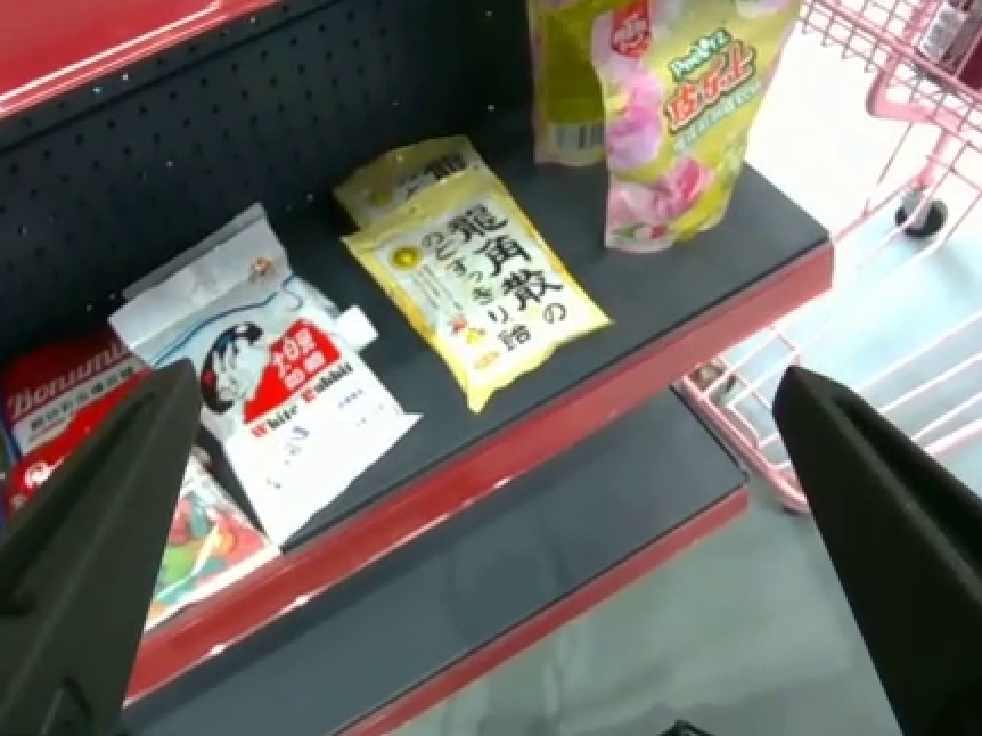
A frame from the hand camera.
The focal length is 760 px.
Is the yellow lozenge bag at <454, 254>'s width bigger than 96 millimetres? yes
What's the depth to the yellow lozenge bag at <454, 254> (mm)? 610
